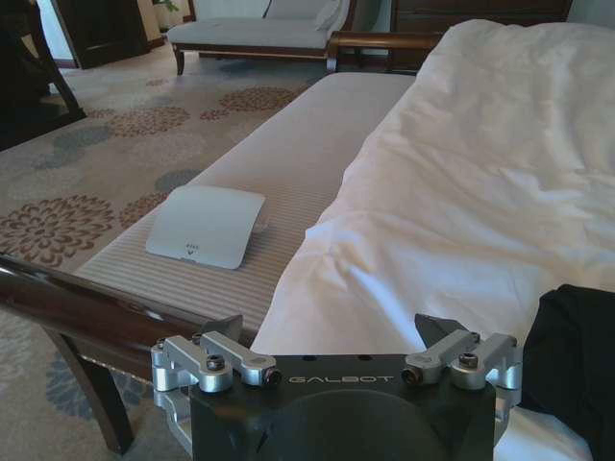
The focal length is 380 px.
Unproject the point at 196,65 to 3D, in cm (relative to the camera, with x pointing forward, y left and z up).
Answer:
(359.7, 108.2, 162.3)

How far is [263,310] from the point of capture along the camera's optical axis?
0.551 meters

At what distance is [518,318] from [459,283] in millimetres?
54

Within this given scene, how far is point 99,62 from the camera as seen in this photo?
12.405 ft

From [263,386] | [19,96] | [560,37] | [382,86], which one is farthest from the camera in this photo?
[19,96]

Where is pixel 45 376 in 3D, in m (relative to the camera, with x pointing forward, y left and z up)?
(0.995, 0.700, -0.374)

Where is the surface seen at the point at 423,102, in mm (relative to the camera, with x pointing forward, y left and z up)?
(671, -201, 237)

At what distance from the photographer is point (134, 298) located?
42.6cm

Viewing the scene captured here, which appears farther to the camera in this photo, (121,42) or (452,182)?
(121,42)

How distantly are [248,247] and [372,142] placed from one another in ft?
0.917

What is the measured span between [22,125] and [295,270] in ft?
8.883

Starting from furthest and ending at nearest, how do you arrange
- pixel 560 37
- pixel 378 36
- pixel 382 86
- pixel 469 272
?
pixel 378 36 → pixel 382 86 → pixel 560 37 → pixel 469 272

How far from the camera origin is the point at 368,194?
0.414 m

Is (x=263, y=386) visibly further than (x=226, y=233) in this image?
No

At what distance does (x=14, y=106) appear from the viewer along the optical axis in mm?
2456

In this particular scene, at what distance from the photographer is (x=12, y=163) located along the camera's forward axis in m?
2.025

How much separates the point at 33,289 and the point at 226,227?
29.3cm

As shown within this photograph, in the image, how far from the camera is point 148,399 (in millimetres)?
942

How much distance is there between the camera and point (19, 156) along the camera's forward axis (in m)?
2.102

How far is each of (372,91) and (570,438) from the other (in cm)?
130.5

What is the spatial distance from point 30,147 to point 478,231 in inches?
102.60

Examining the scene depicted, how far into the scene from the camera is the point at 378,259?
1.121ft
